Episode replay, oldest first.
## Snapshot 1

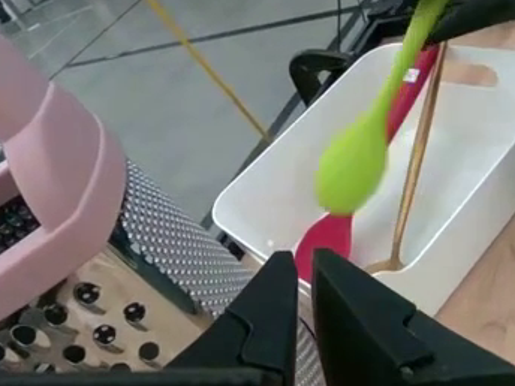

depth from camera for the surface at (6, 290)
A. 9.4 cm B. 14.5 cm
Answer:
B
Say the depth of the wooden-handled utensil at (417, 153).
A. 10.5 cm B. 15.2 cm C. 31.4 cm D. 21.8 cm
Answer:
C
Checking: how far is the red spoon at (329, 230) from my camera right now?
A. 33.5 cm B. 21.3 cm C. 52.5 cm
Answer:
A
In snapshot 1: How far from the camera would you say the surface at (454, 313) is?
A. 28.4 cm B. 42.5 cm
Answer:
A
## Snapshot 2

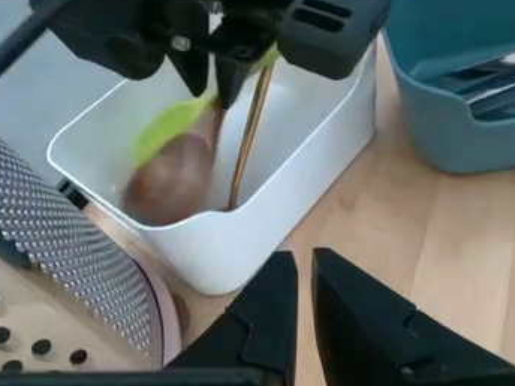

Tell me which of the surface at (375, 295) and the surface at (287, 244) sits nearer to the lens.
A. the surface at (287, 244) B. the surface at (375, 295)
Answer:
B
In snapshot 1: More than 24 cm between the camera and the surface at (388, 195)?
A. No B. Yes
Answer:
B
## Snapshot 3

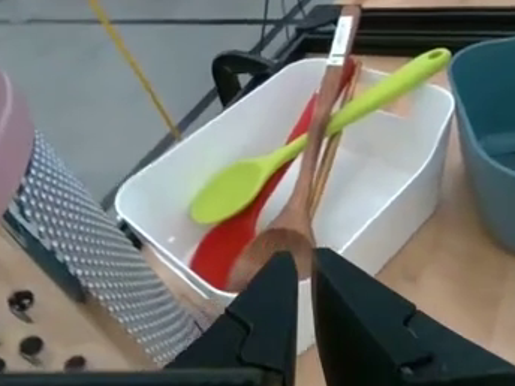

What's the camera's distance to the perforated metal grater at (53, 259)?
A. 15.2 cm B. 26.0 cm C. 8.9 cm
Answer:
A
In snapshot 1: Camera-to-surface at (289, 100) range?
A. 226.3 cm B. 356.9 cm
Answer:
A
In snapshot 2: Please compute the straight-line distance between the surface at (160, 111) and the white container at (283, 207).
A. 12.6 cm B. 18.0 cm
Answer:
A
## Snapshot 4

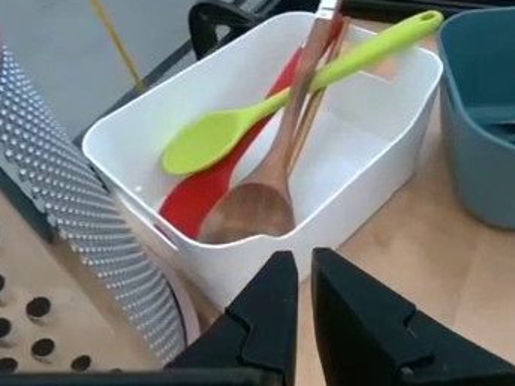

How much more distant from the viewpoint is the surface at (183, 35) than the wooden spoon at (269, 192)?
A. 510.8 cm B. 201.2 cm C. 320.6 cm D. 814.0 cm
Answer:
B
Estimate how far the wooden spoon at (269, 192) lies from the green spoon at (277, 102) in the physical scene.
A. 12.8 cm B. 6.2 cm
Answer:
B
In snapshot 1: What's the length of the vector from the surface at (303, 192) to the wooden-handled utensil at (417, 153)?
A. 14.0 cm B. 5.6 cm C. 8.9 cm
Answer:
C
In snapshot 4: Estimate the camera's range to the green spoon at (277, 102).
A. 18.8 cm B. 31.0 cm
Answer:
B
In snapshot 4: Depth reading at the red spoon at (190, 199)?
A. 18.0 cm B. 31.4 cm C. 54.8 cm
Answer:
B
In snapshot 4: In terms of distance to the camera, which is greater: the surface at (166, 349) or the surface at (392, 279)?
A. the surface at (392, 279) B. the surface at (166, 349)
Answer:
A
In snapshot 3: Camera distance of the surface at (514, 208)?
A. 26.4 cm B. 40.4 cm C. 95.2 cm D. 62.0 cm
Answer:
A
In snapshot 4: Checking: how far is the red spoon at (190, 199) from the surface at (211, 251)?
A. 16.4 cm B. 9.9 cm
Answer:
B
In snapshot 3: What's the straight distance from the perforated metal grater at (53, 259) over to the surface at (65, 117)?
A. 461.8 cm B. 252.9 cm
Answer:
B
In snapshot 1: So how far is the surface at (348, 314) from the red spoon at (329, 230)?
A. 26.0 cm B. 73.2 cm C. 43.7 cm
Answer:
A
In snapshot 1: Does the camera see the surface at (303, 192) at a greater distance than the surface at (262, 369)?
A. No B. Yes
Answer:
B
